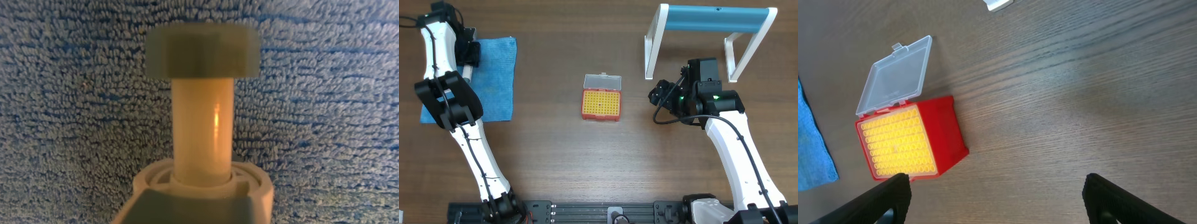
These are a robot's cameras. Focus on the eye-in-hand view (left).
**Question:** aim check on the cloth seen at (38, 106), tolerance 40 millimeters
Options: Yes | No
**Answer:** No

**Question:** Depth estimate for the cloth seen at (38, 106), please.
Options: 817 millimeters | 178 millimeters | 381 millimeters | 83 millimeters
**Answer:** 83 millimeters

